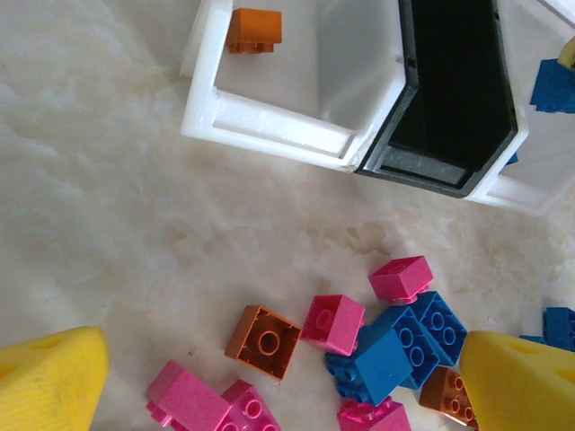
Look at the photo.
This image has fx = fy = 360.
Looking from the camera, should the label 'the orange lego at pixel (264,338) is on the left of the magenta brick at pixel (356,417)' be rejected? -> no
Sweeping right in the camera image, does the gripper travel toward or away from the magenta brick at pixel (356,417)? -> toward
